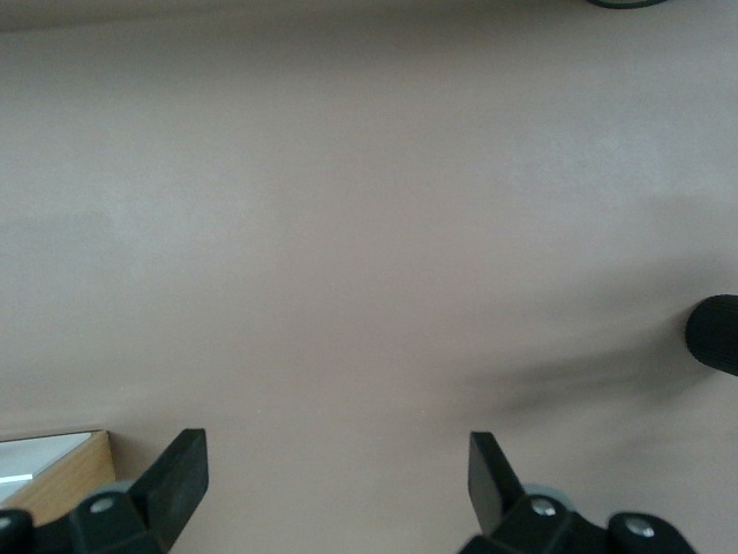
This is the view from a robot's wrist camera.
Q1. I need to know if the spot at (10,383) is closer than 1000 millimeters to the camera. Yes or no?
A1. Yes.

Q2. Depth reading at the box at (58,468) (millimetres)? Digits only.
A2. 460

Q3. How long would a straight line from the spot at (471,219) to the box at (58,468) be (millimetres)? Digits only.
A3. 527

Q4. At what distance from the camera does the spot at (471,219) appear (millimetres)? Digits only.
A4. 542

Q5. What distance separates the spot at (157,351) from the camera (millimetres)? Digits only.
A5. 544

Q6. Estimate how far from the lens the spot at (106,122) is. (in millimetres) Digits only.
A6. 518

